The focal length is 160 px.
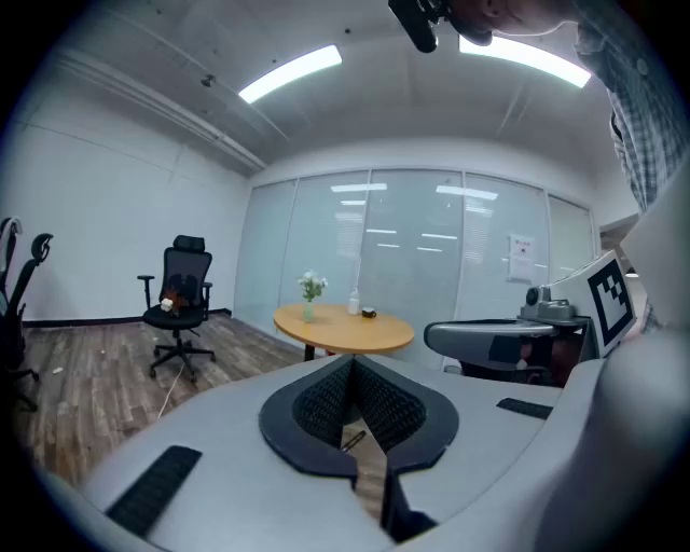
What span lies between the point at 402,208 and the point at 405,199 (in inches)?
4.27

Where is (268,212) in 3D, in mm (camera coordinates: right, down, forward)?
(-1246, -964, 2270)

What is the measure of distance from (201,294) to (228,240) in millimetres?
1418

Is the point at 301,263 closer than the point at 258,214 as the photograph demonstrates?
Yes

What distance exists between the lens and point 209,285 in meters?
1.134

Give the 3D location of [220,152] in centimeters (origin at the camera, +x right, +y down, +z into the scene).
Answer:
(-215.2, -204.7, 189.1)

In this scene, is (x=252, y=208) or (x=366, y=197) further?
(x=252, y=208)

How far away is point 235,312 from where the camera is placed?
8.011 ft

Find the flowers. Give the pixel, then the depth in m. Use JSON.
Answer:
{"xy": [312, 285], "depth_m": 0.934}

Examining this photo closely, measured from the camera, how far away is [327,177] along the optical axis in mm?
1962

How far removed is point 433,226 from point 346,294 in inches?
46.12

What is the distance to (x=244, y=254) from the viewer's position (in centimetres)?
241.2

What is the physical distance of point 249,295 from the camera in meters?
2.320

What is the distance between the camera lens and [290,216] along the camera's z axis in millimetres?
2116

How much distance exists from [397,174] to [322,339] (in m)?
1.861

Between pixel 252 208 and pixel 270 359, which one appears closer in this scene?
pixel 270 359

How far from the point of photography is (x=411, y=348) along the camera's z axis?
5.029 ft

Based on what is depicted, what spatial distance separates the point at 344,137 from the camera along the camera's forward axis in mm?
1906
